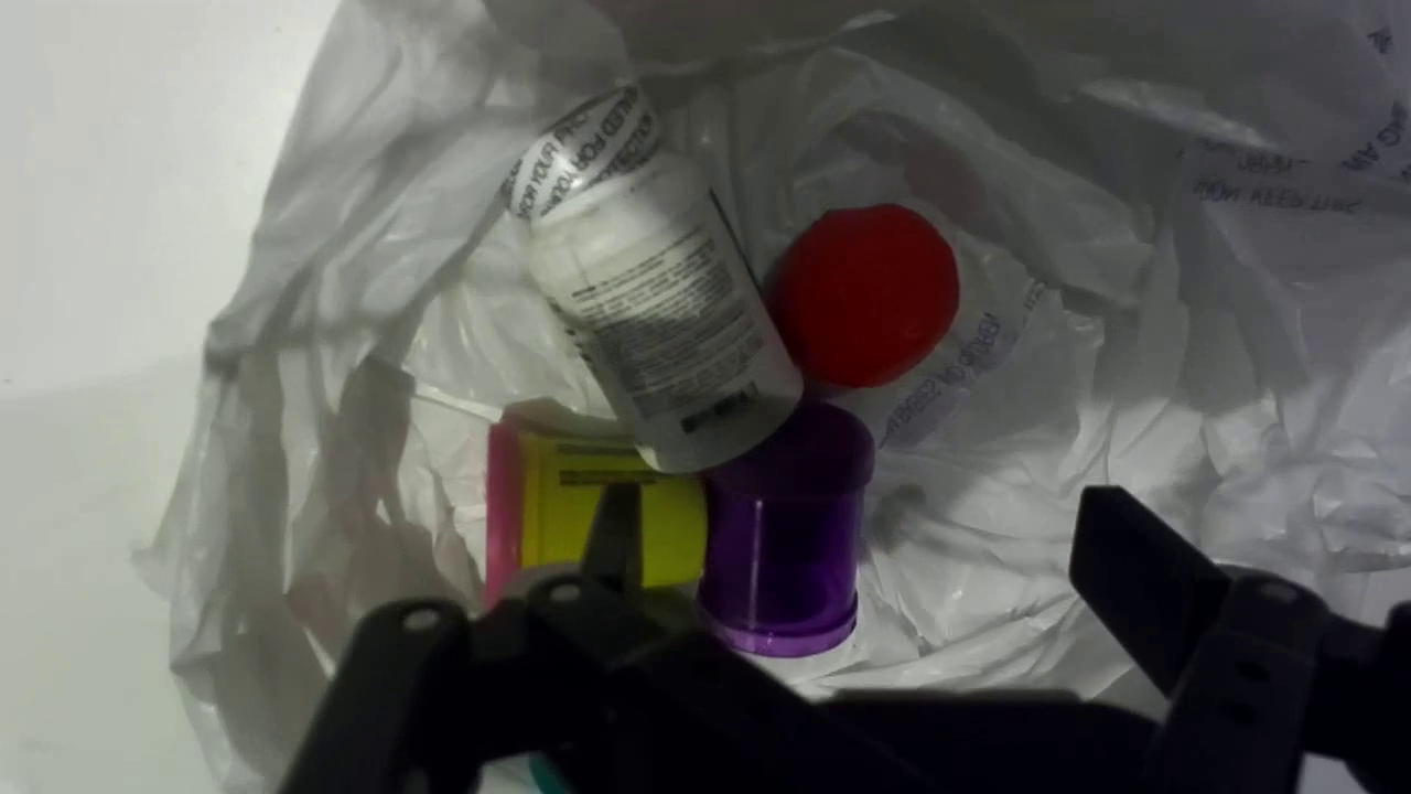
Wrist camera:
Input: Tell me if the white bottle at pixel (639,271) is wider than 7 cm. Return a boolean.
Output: False
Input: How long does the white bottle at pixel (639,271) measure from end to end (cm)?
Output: 6.5
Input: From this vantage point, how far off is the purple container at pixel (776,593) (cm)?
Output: 20.5
